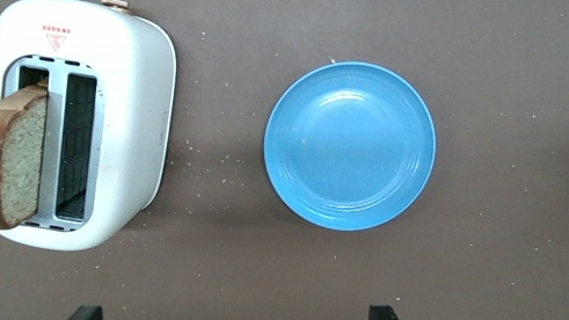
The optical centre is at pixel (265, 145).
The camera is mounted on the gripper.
### what's the x/y/z offset of the bread slice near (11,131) from the fingertips in m? camera axes: x right, y down, z forward
(-0.176, -0.072, 0.162)

### Find the displacement vector from the gripper fingertips to the toaster, in m, with components along the camera axes, x right, y down, z forward.
(-0.122, -0.131, 0.207)

